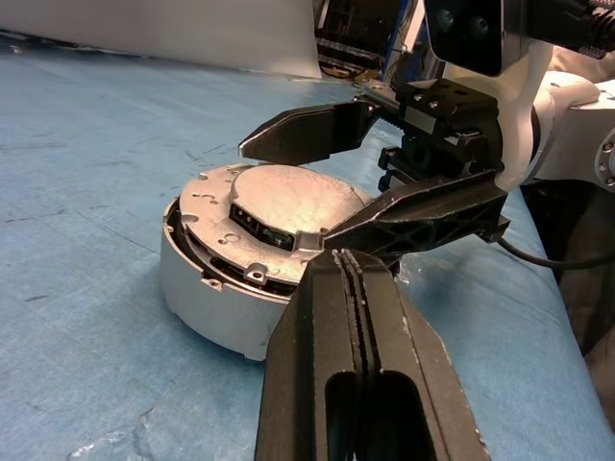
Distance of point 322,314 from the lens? ~6.8 centimeters.
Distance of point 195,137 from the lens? ~33.8 centimeters.
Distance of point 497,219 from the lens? ~14.9 centimeters.
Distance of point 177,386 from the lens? ~11.7 centimeters.
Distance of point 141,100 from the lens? ~40.2 centimeters.
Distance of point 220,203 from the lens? ~14.0 centimeters.
